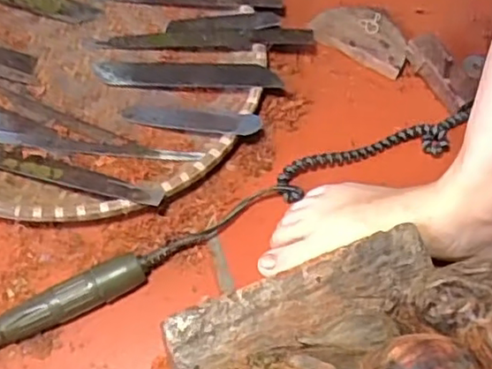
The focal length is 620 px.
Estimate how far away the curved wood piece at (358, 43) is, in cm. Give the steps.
Endpoints: (314, 17), (405, 64)
Actual size ≈ 10.0 cm
Apparent size = sqrt((405 - 314)^2 + (64 - 17)^2) = 102 px
Depth = focal length * actual size / apparent size = 620 * 10.0 / 102 = 60.8 cm
